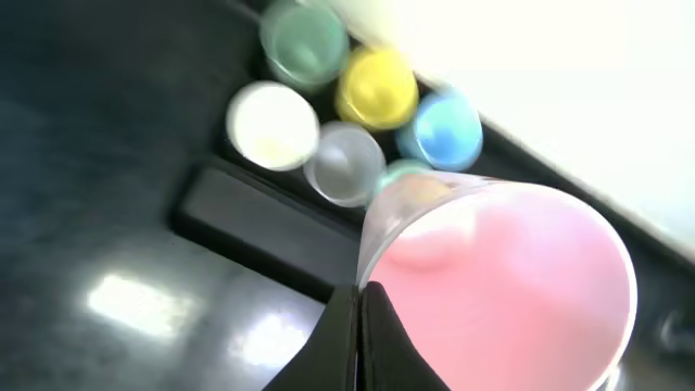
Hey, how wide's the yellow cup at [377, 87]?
8.2 centimeters
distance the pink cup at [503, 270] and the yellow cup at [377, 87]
25.2 centimeters
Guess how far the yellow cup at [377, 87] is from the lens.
35.5 centimeters
